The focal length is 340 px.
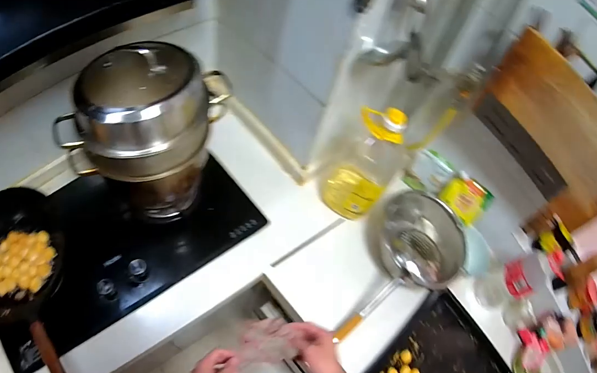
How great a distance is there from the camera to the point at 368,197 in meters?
0.853

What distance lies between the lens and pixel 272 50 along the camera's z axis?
0.759 metres

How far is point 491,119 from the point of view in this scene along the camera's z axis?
69.4 centimetres

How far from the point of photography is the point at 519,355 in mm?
801

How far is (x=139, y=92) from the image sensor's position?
1.799ft

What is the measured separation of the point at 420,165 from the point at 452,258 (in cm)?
29.3

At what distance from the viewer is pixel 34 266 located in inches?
22.96

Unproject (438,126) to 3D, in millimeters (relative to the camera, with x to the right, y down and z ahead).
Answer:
(409, -181, 915)

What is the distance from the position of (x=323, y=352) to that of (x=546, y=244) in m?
0.797

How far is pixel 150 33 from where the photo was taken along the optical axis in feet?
2.387

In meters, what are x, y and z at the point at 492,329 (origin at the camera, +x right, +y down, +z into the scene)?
(0.622, 0.397, 0.853)

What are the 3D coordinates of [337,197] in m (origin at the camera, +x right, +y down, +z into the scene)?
(0.108, 0.028, 0.940)

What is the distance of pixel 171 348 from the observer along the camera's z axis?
46.12 inches

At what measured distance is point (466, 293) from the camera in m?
0.867

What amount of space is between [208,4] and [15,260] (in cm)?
83.1

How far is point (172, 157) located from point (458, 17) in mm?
696
